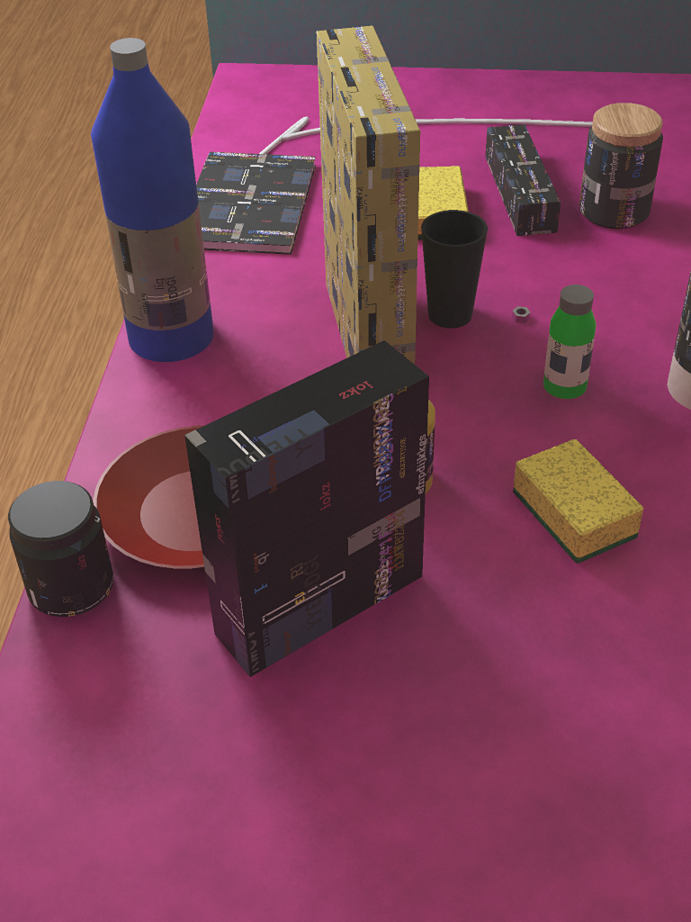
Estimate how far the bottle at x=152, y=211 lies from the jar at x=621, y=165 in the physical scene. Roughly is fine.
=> about 21 inches
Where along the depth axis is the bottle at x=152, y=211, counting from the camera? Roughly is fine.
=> about 44 inches
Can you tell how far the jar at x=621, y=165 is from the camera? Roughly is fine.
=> about 52 inches
